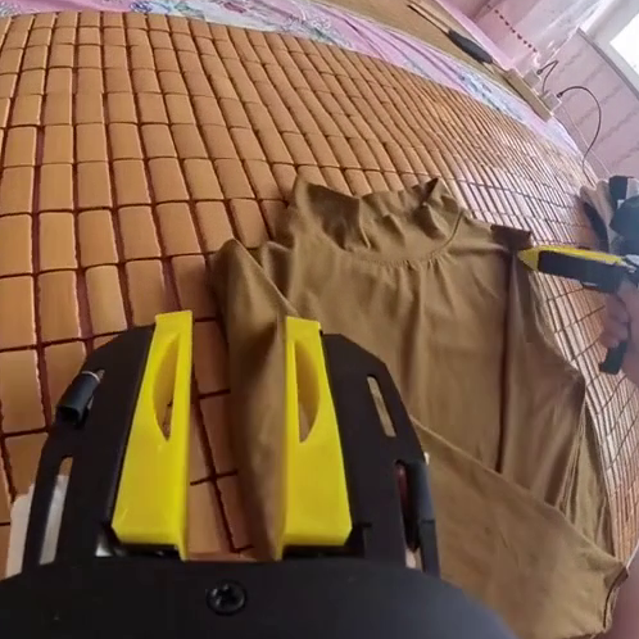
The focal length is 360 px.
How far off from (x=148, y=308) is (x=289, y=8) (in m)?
0.565

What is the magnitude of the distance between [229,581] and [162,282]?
17.9cm

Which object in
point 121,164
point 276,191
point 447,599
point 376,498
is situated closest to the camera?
point 447,599

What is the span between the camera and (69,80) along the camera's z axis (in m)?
0.212

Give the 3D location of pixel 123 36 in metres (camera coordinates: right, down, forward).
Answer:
(-0.181, -0.289, 0.259)

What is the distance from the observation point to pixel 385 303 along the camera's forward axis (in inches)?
11.00

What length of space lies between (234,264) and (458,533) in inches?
9.50

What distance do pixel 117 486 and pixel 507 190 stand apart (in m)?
0.617

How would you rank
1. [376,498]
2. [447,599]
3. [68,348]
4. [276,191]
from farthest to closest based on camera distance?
[276,191] > [68,348] > [376,498] > [447,599]

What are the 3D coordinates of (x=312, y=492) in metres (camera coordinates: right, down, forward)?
(0.000, 0.035, 0.069)

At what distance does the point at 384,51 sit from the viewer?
1.749 feet

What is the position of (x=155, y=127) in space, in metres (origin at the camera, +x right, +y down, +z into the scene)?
(-0.120, -0.149, 0.235)

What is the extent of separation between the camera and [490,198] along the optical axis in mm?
468

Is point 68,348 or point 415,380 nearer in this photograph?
point 68,348

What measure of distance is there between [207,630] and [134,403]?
0.054 meters

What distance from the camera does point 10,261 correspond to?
0.152 m

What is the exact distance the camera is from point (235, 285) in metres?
0.199

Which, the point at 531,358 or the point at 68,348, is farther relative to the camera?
the point at 531,358

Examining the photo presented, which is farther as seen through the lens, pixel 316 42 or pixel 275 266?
pixel 316 42

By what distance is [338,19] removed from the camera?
20.41 inches

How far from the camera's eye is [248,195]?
252 millimetres

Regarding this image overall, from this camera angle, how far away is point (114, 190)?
20.1 centimetres

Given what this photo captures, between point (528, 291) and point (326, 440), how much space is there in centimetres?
41.5
